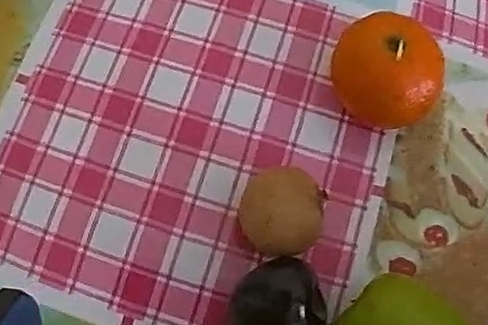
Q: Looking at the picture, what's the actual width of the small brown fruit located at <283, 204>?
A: 2.4 cm
